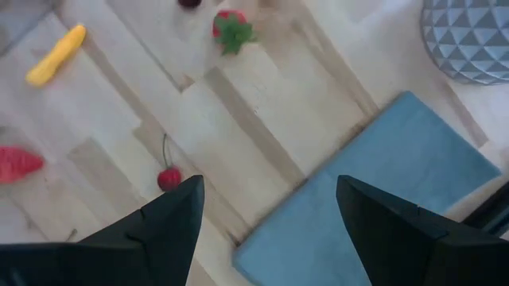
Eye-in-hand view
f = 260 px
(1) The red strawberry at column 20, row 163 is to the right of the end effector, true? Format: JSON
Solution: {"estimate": false}
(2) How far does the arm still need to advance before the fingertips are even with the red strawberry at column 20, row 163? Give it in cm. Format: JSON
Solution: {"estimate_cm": 9.7}
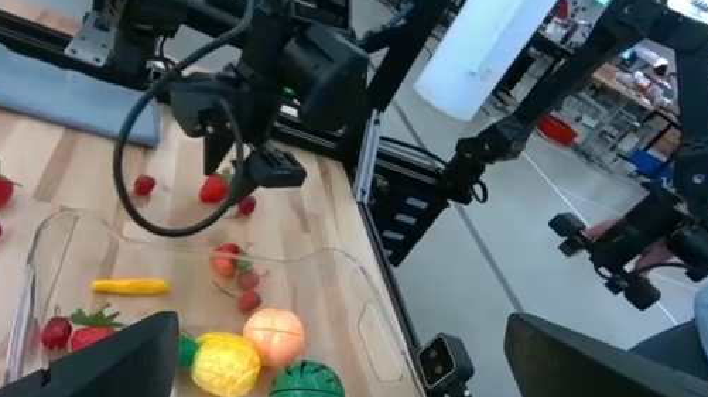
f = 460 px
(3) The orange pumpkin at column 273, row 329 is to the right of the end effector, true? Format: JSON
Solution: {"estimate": false}
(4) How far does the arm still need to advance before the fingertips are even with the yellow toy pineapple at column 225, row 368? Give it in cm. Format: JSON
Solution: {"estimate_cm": 20.3}
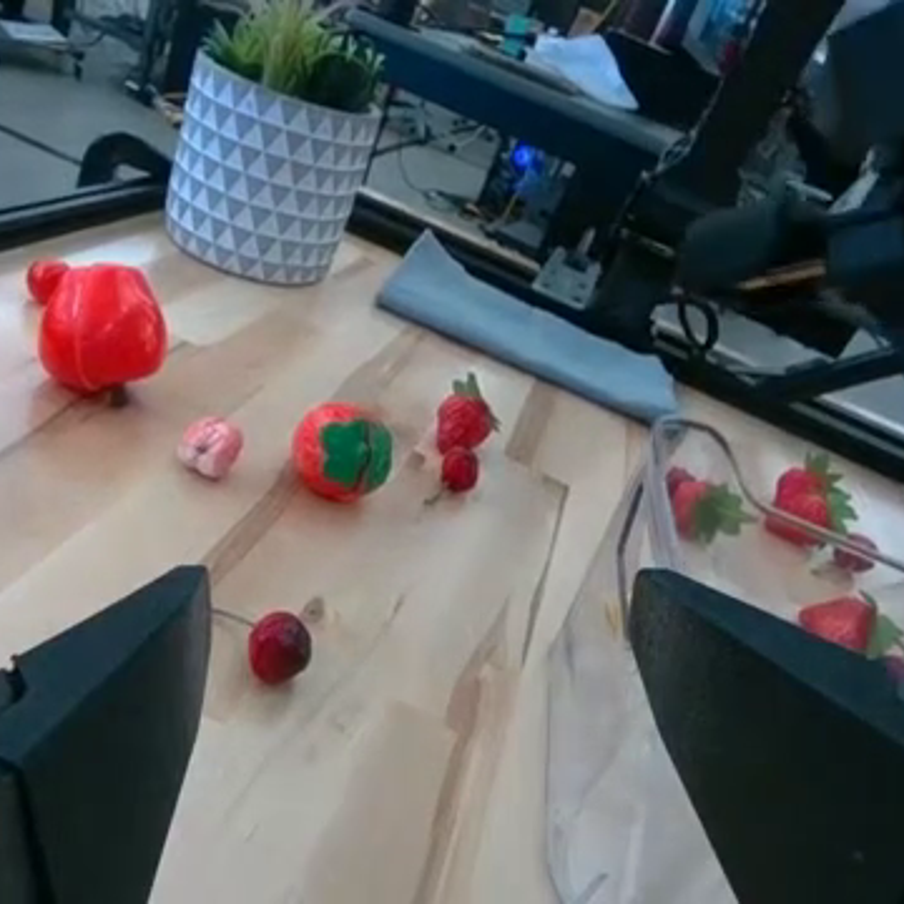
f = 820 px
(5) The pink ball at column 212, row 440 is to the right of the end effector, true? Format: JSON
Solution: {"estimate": false}
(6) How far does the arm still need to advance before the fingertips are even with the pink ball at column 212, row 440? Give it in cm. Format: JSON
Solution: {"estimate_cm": 22.4}
